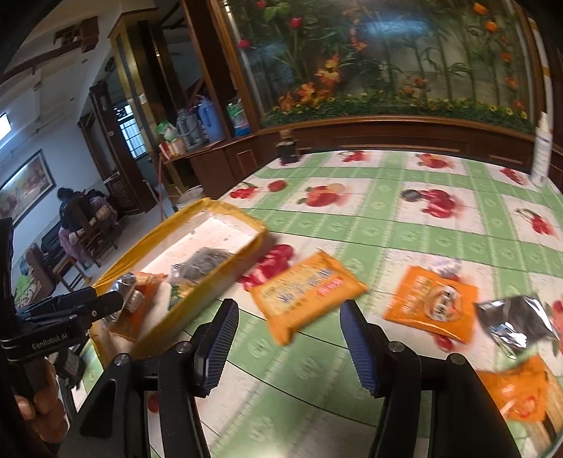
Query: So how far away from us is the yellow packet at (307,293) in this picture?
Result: Approximately 206 mm.
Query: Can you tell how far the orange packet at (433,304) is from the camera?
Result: Around 159 mm.
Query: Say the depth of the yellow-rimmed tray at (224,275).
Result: I'd estimate 257 mm.
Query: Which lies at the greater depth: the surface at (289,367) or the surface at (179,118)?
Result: It's the surface at (179,118).
